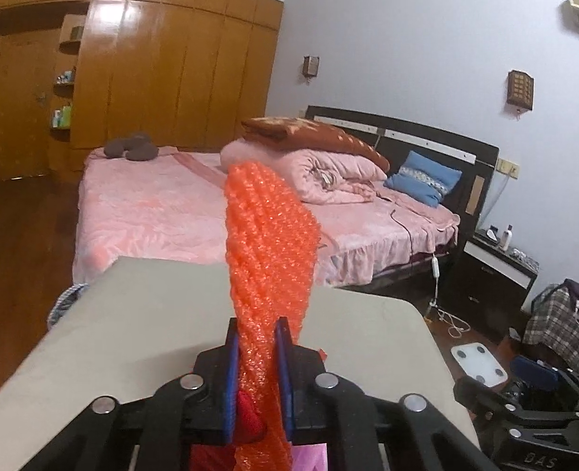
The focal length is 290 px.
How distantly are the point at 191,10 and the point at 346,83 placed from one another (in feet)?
6.173

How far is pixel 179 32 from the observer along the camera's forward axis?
2383mm

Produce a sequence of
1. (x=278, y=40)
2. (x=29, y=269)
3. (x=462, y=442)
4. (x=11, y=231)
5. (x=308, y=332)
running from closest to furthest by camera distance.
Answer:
1. (x=462, y=442)
2. (x=308, y=332)
3. (x=29, y=269)
4. (x=11, y=231)
5. (x=278, y=40)

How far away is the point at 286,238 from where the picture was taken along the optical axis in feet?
0.491

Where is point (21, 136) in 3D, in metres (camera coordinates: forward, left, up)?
(2.065, 2.986, 1.222)

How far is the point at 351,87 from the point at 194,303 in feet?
8.476

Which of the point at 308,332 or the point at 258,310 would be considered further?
the point at 308,332

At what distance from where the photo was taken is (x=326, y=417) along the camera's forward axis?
0.223 ft

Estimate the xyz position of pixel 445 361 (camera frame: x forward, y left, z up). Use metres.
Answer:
(1.086, -0.730, -0.551)

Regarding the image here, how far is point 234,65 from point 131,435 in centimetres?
360.1

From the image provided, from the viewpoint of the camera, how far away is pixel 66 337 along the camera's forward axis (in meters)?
0.258

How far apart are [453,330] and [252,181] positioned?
1.592m

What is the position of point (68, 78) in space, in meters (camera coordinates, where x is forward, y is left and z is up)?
(1.999, 2.212, 1.693)

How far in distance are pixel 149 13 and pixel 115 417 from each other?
3.419 m

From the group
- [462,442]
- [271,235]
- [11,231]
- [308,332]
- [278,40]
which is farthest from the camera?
[278,40]

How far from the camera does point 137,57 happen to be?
2.260 m

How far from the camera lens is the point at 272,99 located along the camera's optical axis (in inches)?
129.81

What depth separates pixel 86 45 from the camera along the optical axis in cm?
186.7

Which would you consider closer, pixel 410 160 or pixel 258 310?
pixel 258 310

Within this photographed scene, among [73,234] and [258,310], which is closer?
[258,310]

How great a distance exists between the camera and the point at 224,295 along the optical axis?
1.411 ft

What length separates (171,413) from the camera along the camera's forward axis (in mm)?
60

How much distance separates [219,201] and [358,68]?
210.2cm
